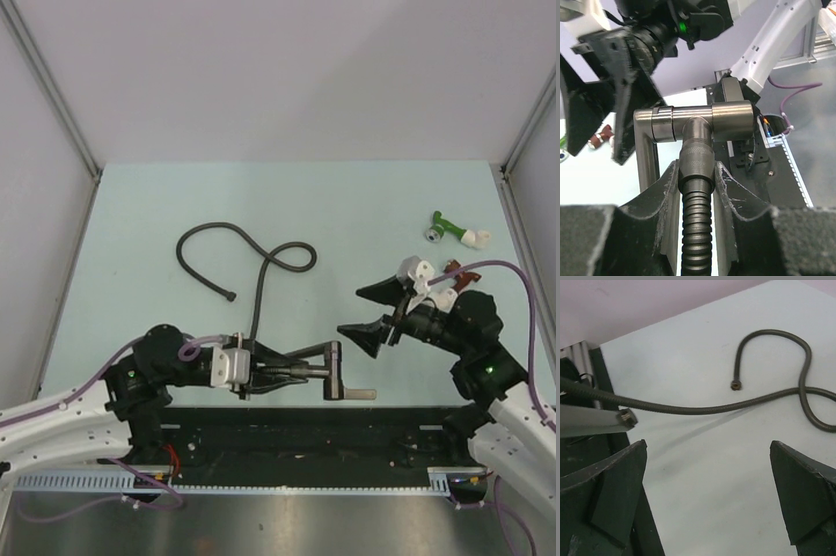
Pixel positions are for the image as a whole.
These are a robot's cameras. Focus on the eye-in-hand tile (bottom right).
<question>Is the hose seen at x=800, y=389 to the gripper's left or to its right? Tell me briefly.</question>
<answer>Right!</answer>
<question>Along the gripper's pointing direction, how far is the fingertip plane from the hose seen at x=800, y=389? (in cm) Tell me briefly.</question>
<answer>25.4 cm from the fingertips.</answer>
